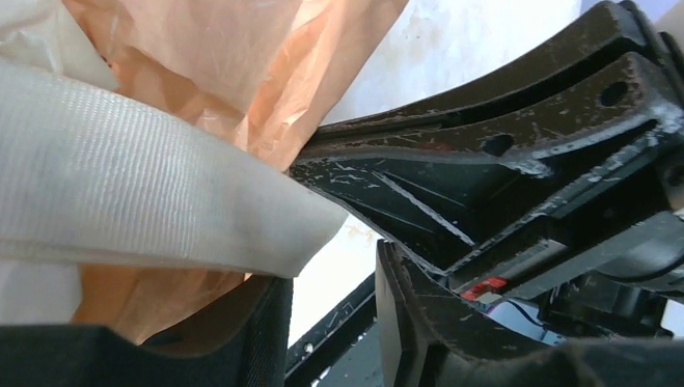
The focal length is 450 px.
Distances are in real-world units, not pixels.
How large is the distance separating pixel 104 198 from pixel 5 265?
0.063 feet

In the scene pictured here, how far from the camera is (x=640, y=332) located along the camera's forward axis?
1.064ft

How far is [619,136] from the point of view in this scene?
4.87 inches

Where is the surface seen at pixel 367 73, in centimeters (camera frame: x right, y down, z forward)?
(1.4, -6.6, 24.8)

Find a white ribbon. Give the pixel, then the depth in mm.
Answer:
(79, 174), 78 mm

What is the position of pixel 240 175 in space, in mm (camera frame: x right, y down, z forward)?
(-23, -4, 103)

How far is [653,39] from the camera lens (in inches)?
5.22

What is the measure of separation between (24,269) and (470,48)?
0.319 metres

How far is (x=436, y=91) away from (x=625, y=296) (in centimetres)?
20.7

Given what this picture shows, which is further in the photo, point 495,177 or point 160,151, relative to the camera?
point 495,177

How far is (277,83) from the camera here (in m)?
0.153

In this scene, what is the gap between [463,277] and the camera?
17.5 centimetres

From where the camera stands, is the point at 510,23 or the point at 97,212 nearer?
the point at 97,212

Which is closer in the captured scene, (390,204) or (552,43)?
(552,43)

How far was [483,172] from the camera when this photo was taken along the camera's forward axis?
0.512ft

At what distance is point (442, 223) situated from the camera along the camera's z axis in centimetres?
16.7

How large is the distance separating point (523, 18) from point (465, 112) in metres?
0.291

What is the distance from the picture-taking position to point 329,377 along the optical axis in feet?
0.961
